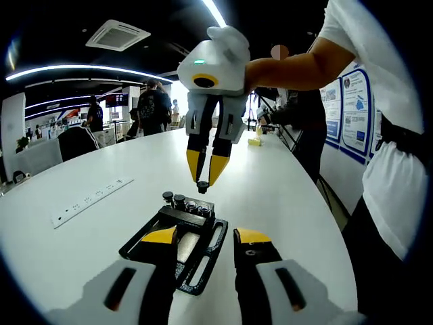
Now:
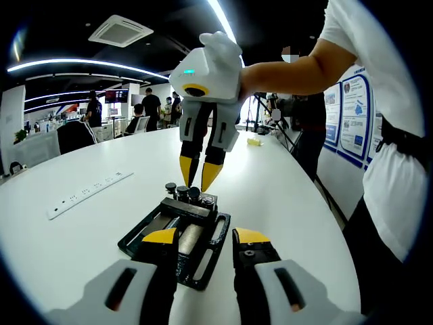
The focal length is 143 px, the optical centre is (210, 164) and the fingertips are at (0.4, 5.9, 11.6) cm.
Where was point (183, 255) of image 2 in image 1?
[180, 263]
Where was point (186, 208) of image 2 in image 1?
[183, 217]
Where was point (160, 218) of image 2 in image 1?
[158, 226]
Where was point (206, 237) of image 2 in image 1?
[202, 245]
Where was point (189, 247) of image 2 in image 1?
[186, 255]
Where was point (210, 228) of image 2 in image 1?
[207, 236]
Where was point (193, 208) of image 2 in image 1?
[190, 217]
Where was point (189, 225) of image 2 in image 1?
[186, 234]
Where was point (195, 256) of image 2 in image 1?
[192, 264]
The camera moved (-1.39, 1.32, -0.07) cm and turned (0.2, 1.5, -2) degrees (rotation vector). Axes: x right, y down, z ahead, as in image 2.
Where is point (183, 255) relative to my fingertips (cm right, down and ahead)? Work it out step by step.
In image 1: (180, 263)
Lens distortion: too large to triangulate
Depth by eye: about 14.3 cm
Right of the camera: about -3.2 cm
Down from the camera: about 10.9 cm
Offset = (right, down, depth) - fingertips = (-3.2, 10.9, 14.3) - (0.4, 5.9, 11.6) = (-3.6, 5.0, 2.7) cm
Between the fingers? no
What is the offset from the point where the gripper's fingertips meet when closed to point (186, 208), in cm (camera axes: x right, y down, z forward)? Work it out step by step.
In image 1: (183, 217)
Lens distortion: small
Corrected for the turn = (183, 217) rotated by (-0.2, -1.5, 2) degrees = (177, 217)
Disparity in x = 177 - 186 = -9 px, too small to triangulate
Depth by eye: about 20.2 cm
Right of the camera: about -3.6 cm
Down from the camera: about 6.6 cm
Offset = (right, down, depth) - fingertips = (-3.6, 6.6, 20.2) - (0.4, 5.9, 11.6) = (-4.0, 0.7, 8.6) cm
Between the fingers? no
